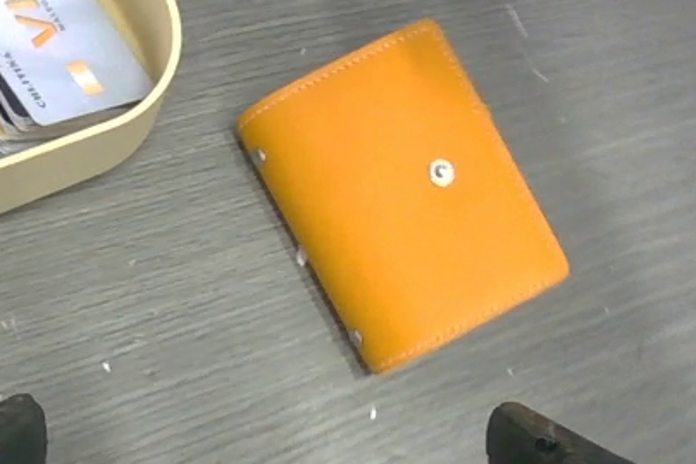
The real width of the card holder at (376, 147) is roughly 7.8 cm.
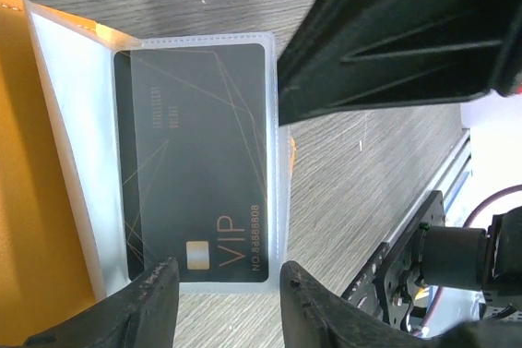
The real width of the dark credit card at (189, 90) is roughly 5.3 cm.
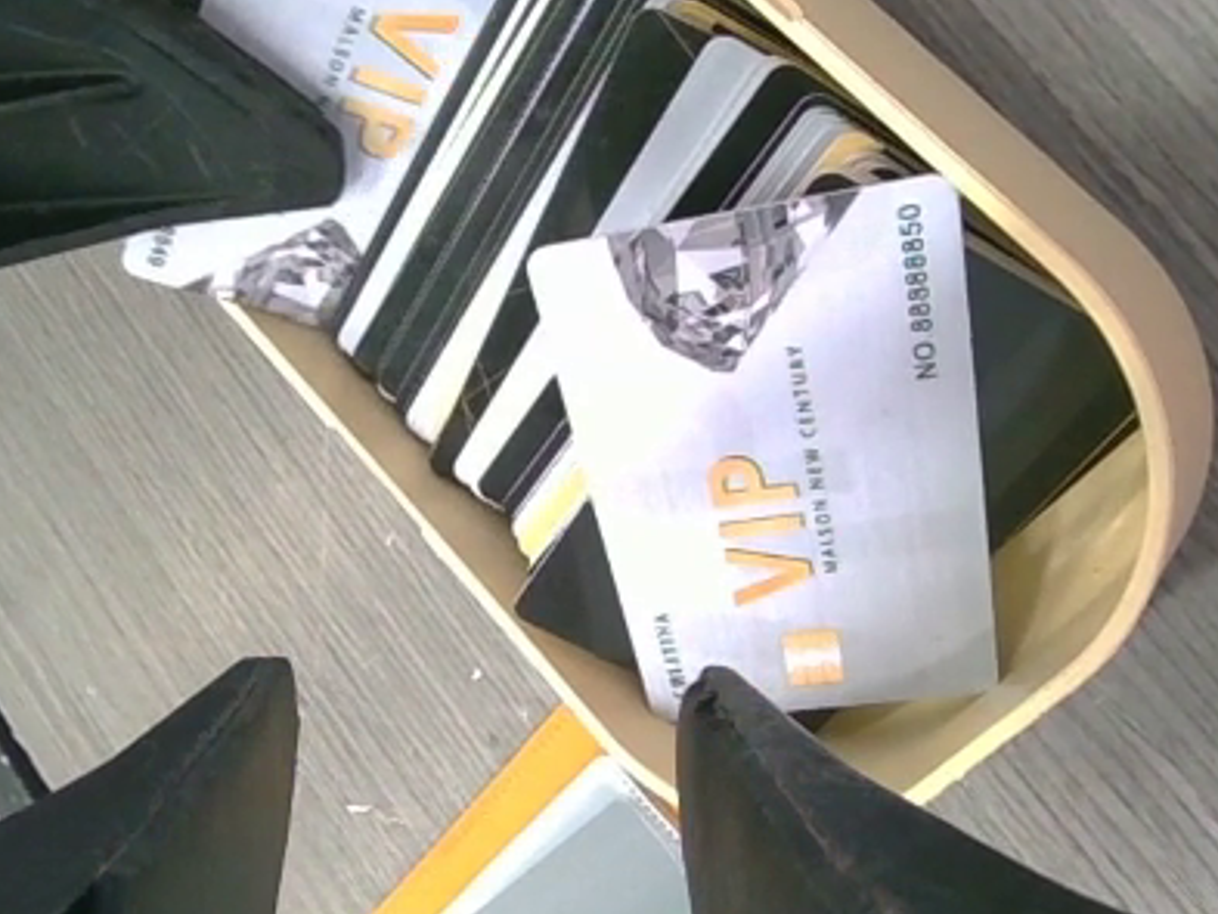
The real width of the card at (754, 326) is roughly 5.4 cm.
